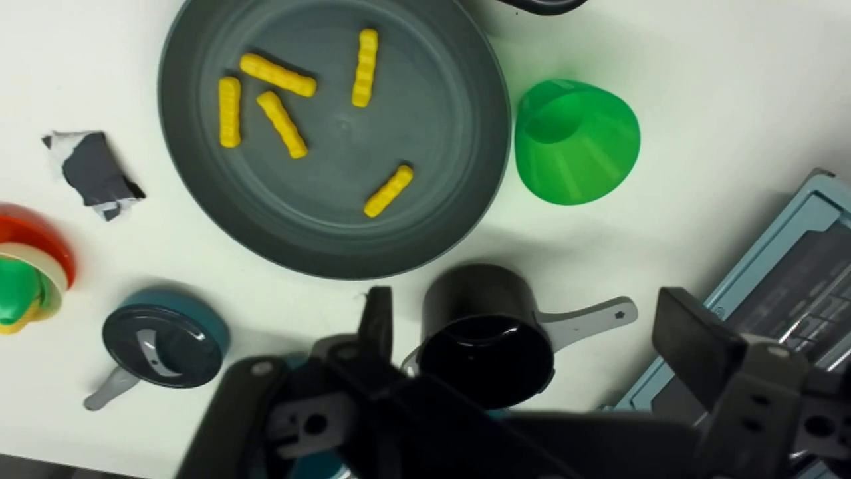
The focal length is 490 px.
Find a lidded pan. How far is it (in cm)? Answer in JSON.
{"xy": [167, 339], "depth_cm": 46.5}
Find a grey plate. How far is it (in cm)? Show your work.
Pixel: (425, 120)
Opposite edges: (165, 140), (510, 140)
Size in pixels = 510 - 165 = 345 px
Physical size ≈ 25.5 cm
Depth = focal length · physical size / size in pixels = 490 · 25.5 / 345 = 36.2 cm
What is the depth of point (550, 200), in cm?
33.0
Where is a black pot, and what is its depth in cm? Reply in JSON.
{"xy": [479, 313], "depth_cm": 37.5}
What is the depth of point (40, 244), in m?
0.434
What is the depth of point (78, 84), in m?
0.370
